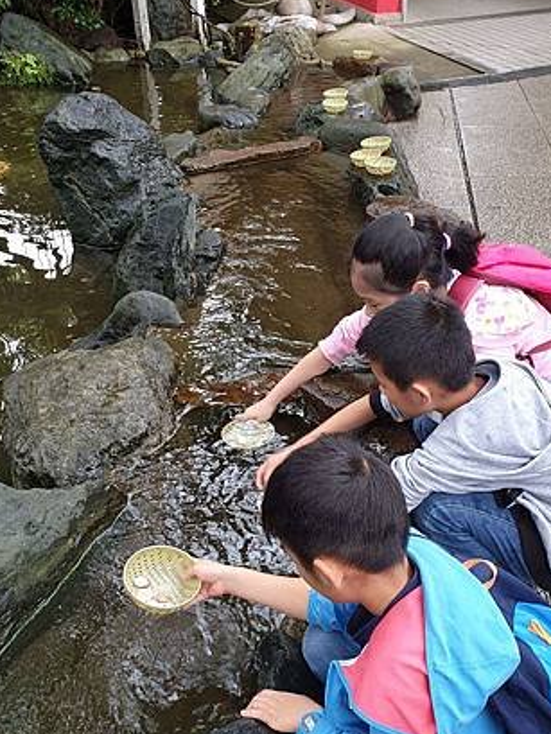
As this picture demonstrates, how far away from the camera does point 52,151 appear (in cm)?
542

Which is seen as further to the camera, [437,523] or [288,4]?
[288,4]

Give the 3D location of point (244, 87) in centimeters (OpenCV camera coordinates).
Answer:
(-28, -259, 766)

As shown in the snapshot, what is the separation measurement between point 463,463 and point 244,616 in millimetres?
939

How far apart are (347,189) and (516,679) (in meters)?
4.54

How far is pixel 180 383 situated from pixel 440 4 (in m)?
8.71

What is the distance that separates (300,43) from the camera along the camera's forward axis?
8522 millimetres

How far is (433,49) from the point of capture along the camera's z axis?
27.8ft

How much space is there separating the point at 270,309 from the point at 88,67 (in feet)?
20.0

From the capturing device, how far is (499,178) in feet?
18.4

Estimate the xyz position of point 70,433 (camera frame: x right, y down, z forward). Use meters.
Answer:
(-0.80, 0.26, 3.23)

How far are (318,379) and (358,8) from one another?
26.3ft

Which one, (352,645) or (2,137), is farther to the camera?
(2,137)

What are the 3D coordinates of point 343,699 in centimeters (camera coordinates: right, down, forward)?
(15, 71, 172)

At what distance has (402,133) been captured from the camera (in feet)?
21.2

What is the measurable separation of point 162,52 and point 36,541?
26.7 ft

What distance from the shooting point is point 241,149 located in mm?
6255

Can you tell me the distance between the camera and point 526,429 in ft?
6.72

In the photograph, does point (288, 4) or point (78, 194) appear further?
point (288, 4)

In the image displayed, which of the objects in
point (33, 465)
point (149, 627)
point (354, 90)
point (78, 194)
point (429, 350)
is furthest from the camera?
point (354, 90)

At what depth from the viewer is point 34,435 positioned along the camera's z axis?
10.6 feet

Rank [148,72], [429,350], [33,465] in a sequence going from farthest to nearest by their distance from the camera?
[148,72] → [33,465] → [429,350]

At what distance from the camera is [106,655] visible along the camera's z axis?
2503mm
